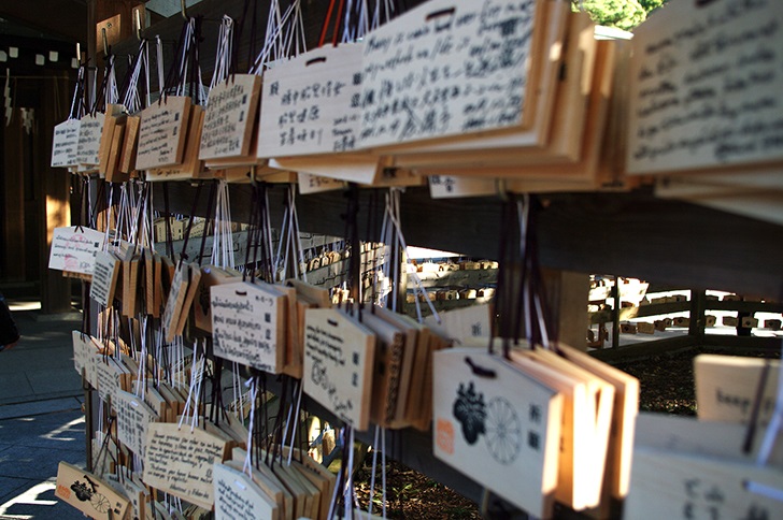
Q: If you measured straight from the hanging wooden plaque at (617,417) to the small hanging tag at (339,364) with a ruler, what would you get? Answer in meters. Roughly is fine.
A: 0.29
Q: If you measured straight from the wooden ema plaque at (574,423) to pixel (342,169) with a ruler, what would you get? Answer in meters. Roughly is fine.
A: 0.34
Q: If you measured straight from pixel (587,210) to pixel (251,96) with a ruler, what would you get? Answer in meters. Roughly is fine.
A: 0.44
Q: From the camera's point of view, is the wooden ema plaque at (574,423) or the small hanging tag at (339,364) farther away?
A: small hanging tag
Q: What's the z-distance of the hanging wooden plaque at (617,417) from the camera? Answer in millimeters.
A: 890
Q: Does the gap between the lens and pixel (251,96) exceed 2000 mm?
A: no
